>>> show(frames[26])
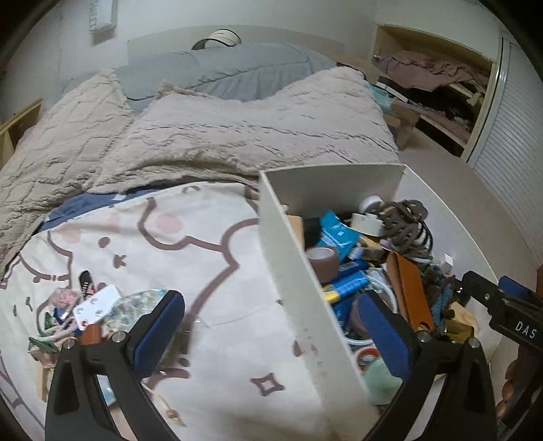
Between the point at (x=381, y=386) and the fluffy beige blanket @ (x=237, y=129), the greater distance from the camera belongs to the fluffy beige blanket @ (x=237, y=129).
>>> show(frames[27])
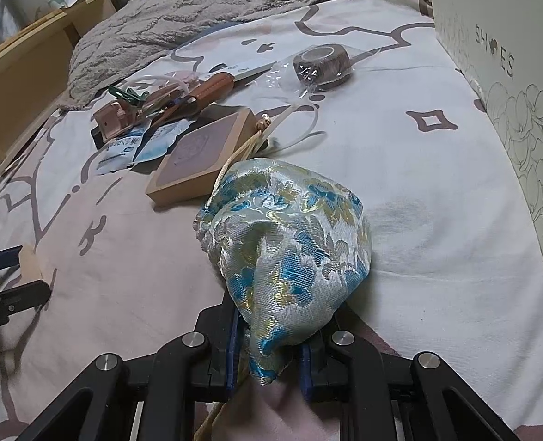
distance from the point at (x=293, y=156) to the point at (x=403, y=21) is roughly 28.6 cm
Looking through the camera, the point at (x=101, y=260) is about 17.1 cm away.
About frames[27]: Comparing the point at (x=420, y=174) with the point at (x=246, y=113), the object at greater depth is the point at (x=246, y=113).
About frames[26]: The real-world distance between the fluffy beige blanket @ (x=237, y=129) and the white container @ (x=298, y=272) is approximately 32.2 cm.
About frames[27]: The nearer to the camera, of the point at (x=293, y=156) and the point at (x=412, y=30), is the point at (x=293, y=156).
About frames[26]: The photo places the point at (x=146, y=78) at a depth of 46.0 cm.
